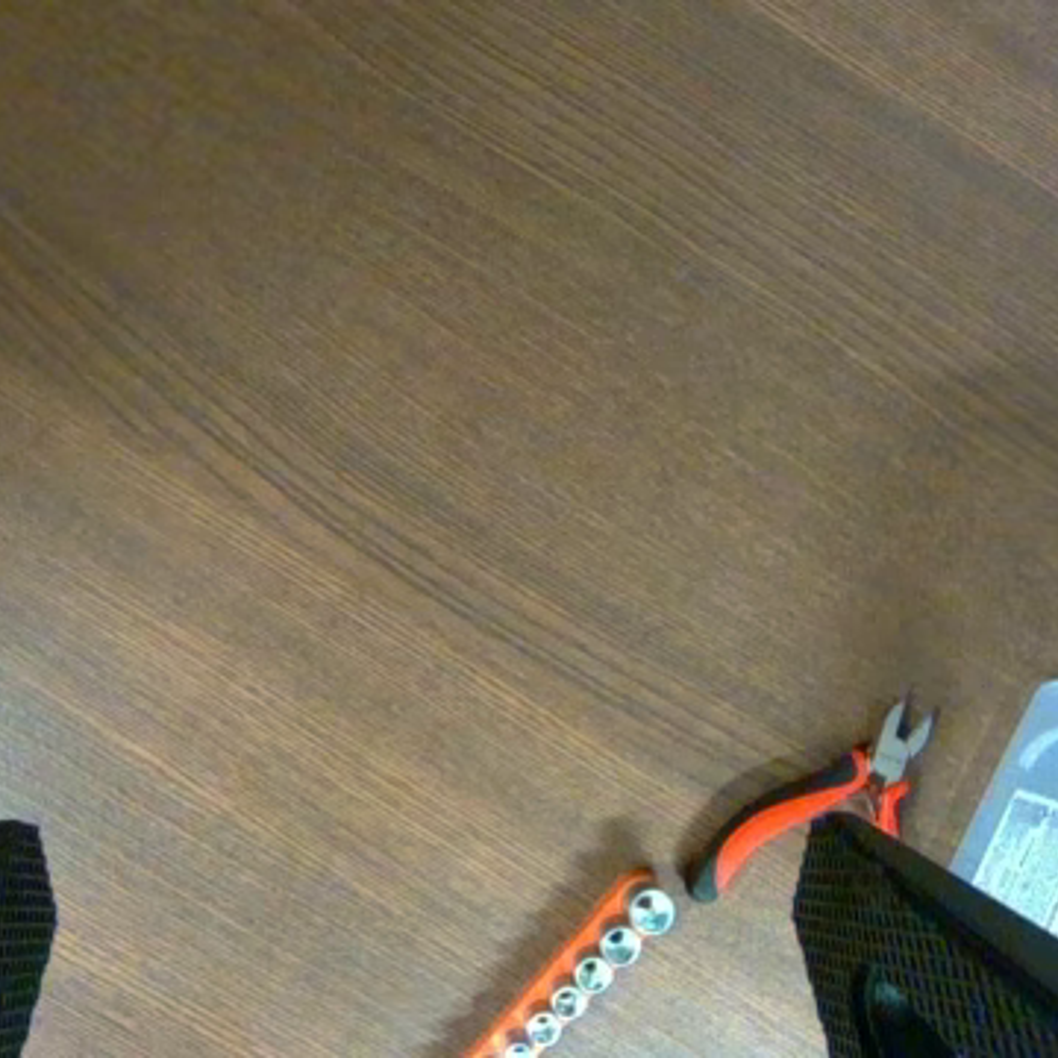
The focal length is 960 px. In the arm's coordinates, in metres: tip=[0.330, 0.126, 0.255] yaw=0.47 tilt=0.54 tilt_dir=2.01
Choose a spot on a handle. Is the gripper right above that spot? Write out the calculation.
Handle: pixel (786, 806)
Going straight down, the gripper lands at: (415, 679)
Offset right in the image ≈ 0.138 m
Offset up in the image ≈ -0.046 m
Image right, in the arm's axes = (cos(yaw), sin(yaw)) = (cos(0.47), sin(0.47)) = (0.892, 0.453)
Image up, in the arm's axes = (-sin(yaw), cos(yaw)) = (-0.453, 0.892)
Move = offset right · image right + offset up · image up = 0.138 · (0.892, 0.453) + (-0.046) · (-0.453, 0.892) = (0.144, 0.021) m
Goal = tip + move = (0.330, 0.126) + (0.144, 0.021) = (0.474, 0.147) m
Length of the move = √(0.144² + 0.021²) = 0.146 m
Lined up (within 0.02 m)? 0.146 ≥ 0.02, so no
